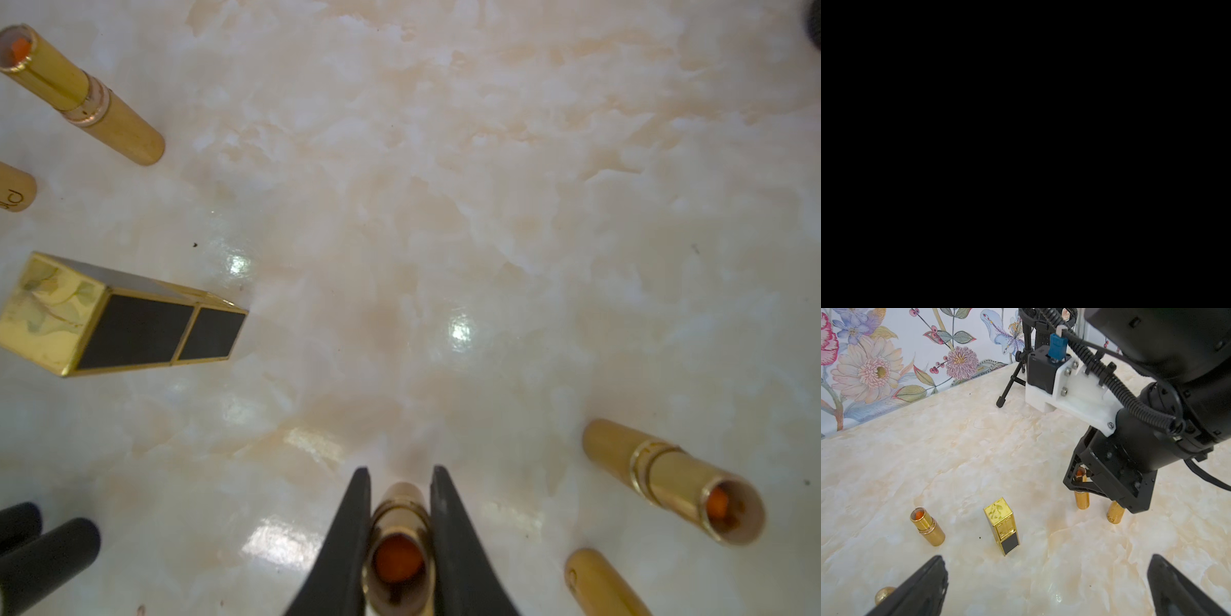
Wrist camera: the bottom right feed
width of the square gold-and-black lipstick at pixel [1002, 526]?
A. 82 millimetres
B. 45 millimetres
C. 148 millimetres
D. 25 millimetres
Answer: D
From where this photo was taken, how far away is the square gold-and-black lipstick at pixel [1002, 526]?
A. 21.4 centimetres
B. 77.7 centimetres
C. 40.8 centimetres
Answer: A
